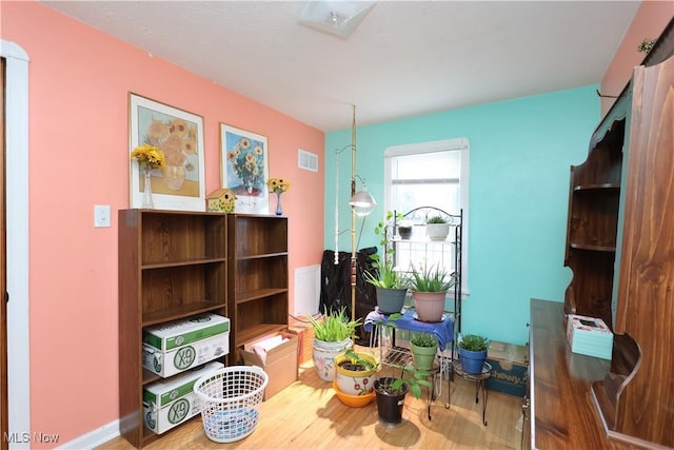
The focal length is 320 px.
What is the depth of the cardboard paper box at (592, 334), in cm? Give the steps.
Edge pixels: (567, 337), (613, 337)
Physical size ~ 19.4 cm
Size in the image = 613 - 567 = 46 px
Depth = focal length * physical size / size in the image = 320 * 19.4 / 46 = 135.0 cm
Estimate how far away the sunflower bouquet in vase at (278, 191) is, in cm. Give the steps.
Edge pixels: (284, 179), (275, 215)
Physical size ~ 32.5 cm
Size in the image = sqrt((284 - 275)**2 + (215 - 179)**2) = 37 px
Depth = focal length * physical size / size in the image = 320 * 32.5 / 37 = 281.1 cm
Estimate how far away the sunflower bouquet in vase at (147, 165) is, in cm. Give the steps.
Edge pixels: (139, 145), (153, 207)
Physical size ~ 39.7 cm
Size in the image = sqrt((153 - 139)**2 + (207 - 145)**2) = 64 px
Depth = focal length * physical size / size in the image = 320 * 39.7 / 64 = 198.5 cm
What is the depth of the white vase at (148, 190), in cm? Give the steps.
Edge pixels: (148, 168), (148, 208)
Physical size ~ 25.3 cm
Size in the image = 208 - 168 = 40 px
Depth = focal length * physical size / size in the image = 320 * 25.3 / 40 = 202.4 cm
